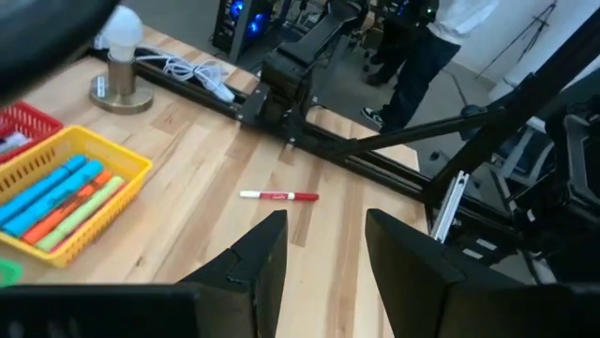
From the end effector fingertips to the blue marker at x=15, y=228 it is 36.3cm.
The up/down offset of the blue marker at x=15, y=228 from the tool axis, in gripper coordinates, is 10.4cm down.
